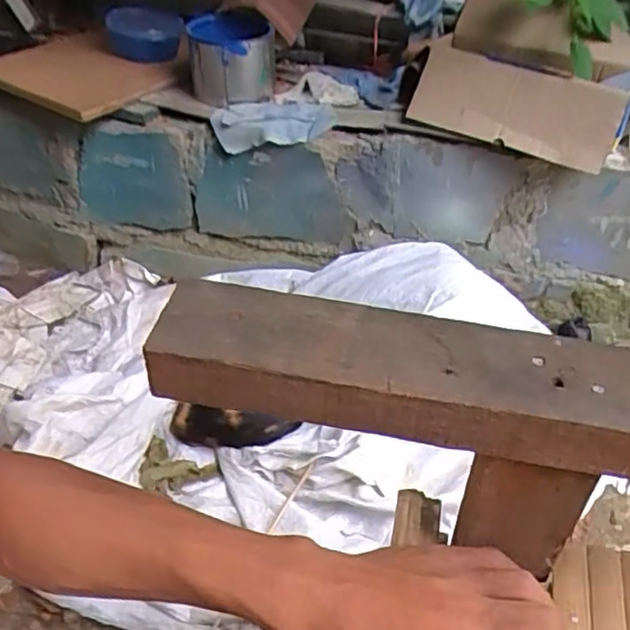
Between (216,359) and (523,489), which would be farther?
(523,489)

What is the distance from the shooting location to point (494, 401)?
0.273 meters

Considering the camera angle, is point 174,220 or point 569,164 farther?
point 174,220

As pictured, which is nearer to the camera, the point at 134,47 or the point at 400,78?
the point at 400,78

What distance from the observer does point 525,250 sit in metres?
1.120

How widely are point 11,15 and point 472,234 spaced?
103.7 cm

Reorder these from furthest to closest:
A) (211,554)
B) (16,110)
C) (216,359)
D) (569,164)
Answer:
(16,110) > (569,164) > (211,554) > (216,359)

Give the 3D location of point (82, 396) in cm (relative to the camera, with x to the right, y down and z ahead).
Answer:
(-35.5, 12.5, 95.2)

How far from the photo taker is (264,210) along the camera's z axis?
3.776 ft

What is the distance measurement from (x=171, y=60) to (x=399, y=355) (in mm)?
992

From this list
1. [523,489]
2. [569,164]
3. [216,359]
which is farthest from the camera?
[569,164]

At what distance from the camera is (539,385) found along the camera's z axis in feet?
0.925

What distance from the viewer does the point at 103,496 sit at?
15.23 inches

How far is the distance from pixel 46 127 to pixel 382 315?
1.043m

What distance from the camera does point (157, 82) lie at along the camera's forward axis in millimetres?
1139

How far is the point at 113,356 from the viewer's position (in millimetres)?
1116

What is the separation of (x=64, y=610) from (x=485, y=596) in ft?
2.200

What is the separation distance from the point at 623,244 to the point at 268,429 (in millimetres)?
709

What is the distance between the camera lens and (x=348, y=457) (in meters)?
0.865

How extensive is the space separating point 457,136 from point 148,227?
603 millimetres

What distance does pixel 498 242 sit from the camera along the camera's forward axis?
3.702 feet

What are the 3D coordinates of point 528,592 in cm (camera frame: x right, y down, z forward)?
(11.1, 14.5, 31.5)

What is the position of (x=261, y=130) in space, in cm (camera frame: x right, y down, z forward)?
(-8.9, -30.9, 105.6)
